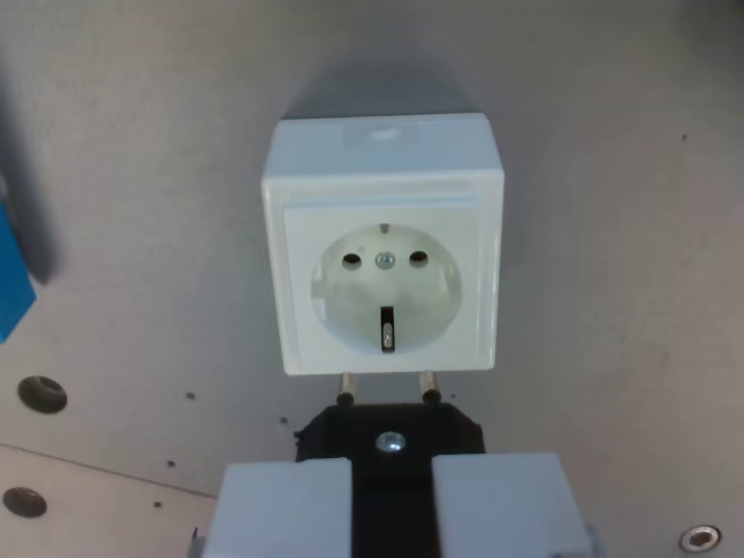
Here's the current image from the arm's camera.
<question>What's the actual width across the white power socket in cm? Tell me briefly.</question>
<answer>Roughly 5.9 centimeters.</answer>
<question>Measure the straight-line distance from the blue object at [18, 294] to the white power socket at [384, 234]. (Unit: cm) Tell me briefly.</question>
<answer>Roughly 12.3 centimeters.</answer>
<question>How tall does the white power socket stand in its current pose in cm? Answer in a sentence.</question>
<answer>It stands 5.1 centimeters high.</answer>
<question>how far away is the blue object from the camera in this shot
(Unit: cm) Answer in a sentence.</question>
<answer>It's 22.8 centimeters away.</answer>
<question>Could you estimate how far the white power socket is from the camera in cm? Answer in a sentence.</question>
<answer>Its depth is about 19.5 centimeters.</answer>
